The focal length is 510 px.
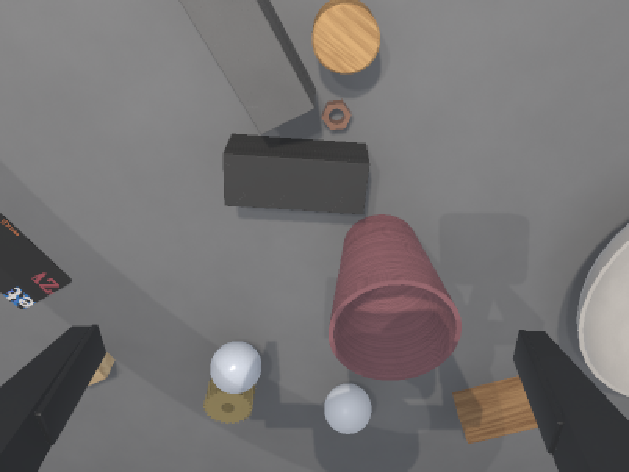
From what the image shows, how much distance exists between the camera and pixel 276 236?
371mm

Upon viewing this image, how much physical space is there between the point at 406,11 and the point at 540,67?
9.1cm

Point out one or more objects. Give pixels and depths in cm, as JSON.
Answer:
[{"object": "nut", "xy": [341, 121], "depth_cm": 31.7}, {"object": "cylinder", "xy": [345, 36], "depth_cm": 26.6}, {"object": "ball", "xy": [235, 368], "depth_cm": 39.4}, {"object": "block", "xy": [243, 33], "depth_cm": 25.8}, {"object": "cup", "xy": [393, 314], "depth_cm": 35.3}]

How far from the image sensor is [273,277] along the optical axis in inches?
15.38

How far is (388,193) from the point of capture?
350 mm

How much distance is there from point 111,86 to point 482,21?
226 mm

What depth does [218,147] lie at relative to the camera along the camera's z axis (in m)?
0.335

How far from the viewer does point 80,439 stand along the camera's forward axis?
0.494 m

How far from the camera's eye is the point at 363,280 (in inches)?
11.27

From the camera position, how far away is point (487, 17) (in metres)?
0.288

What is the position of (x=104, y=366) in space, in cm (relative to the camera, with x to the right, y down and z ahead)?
(-16.9, 10.4, 42.5)

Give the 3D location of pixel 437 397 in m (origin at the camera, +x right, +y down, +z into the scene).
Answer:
(0.110, 0.144, 0.460)

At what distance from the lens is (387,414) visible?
47.2cm

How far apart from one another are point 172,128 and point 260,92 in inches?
3.25
